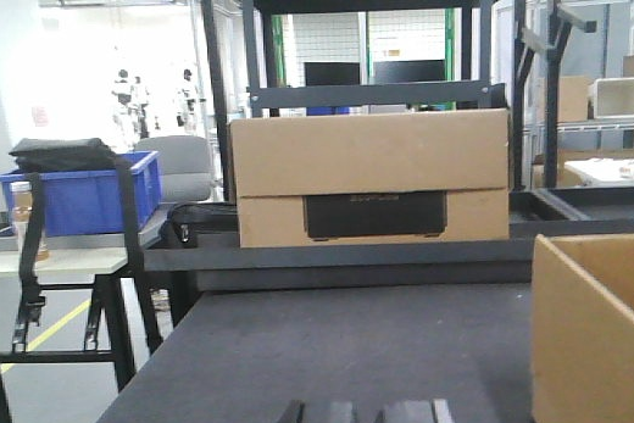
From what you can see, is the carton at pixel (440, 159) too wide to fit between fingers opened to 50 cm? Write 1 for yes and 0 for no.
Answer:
0
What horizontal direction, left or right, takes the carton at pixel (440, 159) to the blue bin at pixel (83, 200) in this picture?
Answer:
Left.
